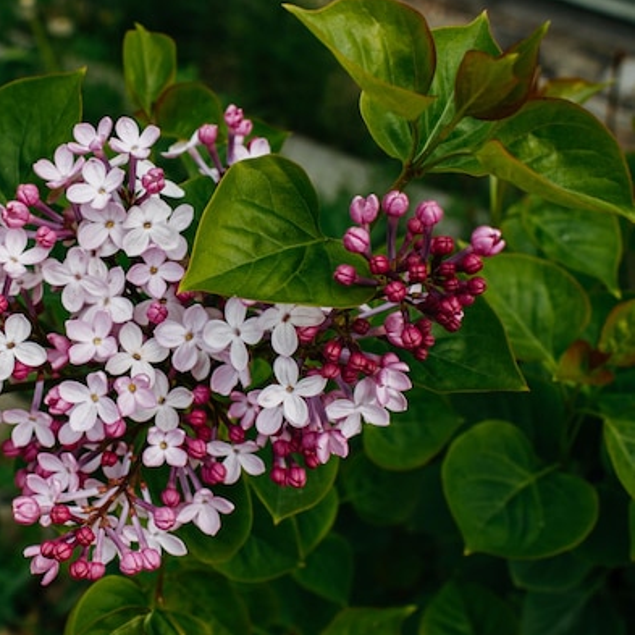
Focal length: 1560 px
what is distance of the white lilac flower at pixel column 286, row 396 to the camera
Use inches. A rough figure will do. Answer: 15
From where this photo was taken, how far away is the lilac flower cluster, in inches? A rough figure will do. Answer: 15
